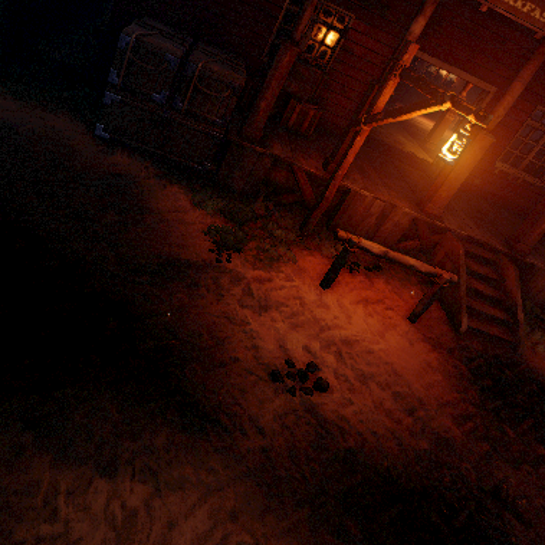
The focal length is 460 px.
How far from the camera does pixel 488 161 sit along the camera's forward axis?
1103cm

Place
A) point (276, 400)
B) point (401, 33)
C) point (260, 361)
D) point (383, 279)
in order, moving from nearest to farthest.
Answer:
point (276, 400), point (260, 361), point (383, 279), point (401, 33)

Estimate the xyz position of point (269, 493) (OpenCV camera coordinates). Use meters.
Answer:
(-0.04, 1.77, 4.01)

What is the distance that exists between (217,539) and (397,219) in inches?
247

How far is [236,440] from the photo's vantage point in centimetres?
423

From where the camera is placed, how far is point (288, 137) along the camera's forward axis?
28.3 ft

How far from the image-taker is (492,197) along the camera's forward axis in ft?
38.1

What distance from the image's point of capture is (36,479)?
10.5 ft

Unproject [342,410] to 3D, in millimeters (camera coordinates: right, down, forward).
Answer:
(719, 1414, 5133)

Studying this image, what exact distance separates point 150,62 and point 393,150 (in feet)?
23.1

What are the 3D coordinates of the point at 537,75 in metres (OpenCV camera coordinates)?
(5.63, -4.26, 9.89)

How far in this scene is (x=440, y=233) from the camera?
899 cm

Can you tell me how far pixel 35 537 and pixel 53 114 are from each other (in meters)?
6.52

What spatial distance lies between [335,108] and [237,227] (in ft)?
15.7

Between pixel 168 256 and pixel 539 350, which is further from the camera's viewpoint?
pixel 539 350

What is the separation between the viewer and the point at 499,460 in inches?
226

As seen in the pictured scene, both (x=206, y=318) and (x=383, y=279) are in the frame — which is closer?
(x=206, y=318)

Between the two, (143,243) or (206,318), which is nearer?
(206,318)

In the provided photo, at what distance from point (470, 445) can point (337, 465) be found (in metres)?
2.02

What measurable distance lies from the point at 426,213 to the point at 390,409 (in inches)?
167

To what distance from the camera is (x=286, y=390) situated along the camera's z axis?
4977mm

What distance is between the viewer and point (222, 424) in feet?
14.1

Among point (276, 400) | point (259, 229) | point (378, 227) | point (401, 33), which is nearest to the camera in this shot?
point (276, 400)
